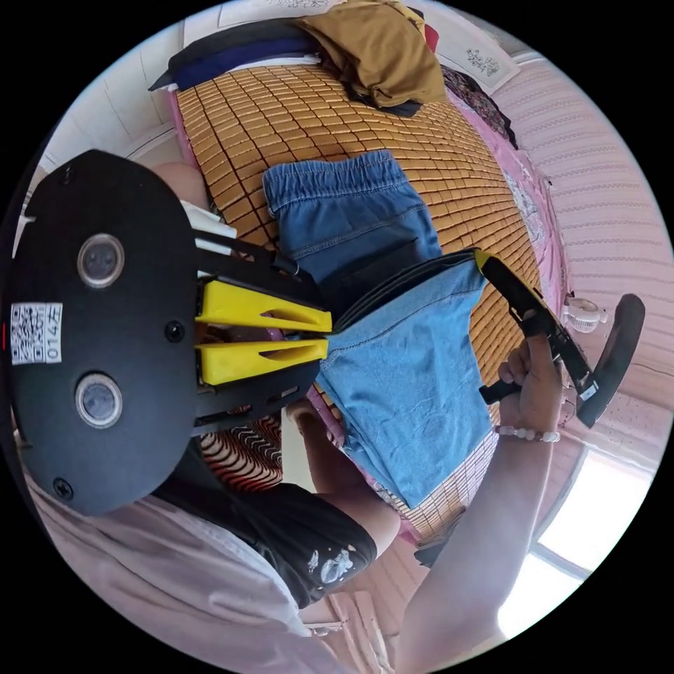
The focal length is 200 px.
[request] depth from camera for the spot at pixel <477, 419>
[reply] about 33.8cm
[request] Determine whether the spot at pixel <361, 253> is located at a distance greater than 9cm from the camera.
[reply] yes
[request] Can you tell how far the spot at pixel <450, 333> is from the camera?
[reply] about 28.0cm
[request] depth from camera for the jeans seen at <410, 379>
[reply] about 26.2cm
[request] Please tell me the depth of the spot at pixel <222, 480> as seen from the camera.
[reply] about 21.6cm
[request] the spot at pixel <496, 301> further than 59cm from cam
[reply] no
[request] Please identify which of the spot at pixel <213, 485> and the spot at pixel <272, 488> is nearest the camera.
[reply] the spot at pixel <213, 485>
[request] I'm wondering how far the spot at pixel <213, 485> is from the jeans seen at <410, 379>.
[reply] about 28.4cm
